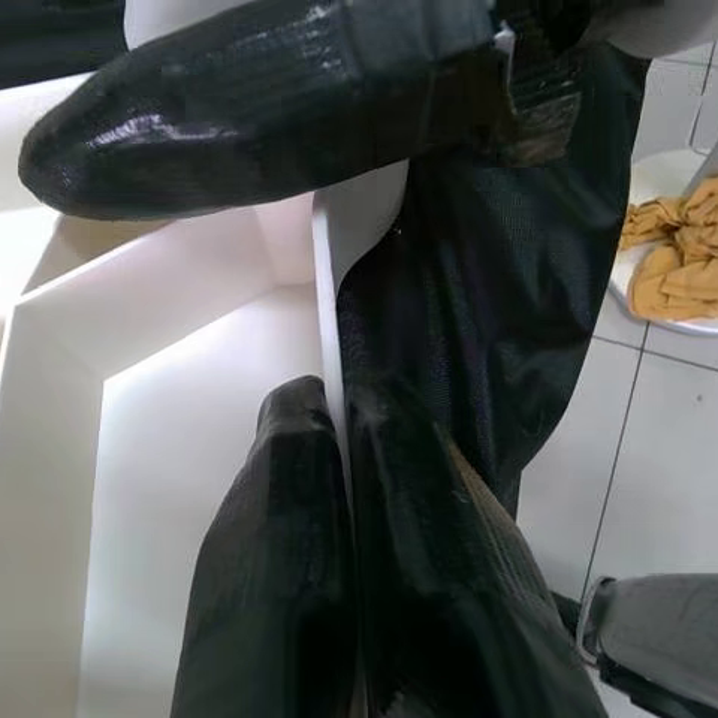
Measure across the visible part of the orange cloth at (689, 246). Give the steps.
True size: about 15.7 cm
Endpoints: (689, 199), (689, 319)
Size in the image = 319 - 199 = 120 px
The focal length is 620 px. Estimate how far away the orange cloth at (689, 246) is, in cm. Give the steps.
Depth = focal length * true size / size in the image = 620 * 15.7 / 120 = 81.1 cm
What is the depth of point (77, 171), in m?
0.08
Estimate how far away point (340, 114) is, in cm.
7.5
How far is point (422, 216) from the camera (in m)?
0.15
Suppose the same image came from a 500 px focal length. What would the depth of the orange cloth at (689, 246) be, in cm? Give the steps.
Depth = focal length * true size / size in the image = 500 * 15.7 / 120 = 65.4 cm
